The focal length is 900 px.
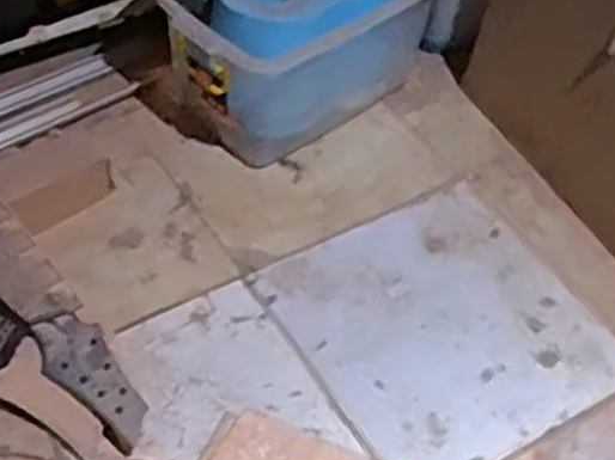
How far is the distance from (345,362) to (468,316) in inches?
7.38

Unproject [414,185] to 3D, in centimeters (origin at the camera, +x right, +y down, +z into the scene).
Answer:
(16.3, -6.8, 140.0)

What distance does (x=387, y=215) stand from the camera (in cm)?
136.3

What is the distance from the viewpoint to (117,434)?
1076mm

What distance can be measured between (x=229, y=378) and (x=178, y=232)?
0.844ft

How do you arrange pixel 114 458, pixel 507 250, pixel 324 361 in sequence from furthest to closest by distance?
pixel 507 250 > pixel 324 361 > pixel 114 458

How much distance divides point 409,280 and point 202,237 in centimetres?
30.4

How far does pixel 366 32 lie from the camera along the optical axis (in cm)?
133.2

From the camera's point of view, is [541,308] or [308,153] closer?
[541,308]

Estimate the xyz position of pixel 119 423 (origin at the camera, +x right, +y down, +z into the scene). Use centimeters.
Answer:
(-22.8, 23.5, 107.5)

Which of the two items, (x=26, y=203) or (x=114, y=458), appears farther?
(x=26, y=203)

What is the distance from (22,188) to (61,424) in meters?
0.374

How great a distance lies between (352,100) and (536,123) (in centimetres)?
28.4

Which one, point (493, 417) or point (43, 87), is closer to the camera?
point (493, 417)

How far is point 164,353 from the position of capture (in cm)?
117.5

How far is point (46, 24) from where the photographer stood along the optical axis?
1426mm

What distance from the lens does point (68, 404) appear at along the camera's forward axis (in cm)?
106.8

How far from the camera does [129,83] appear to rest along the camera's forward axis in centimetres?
149.3

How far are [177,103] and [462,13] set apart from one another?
1.645 ft

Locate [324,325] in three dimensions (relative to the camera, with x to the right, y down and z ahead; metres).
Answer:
(0.022, 0.129, 1.223)

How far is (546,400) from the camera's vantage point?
118.6 centimetres

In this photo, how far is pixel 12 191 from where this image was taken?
125.9 centimetres

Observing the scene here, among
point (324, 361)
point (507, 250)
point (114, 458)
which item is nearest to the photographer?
point (114, 458)
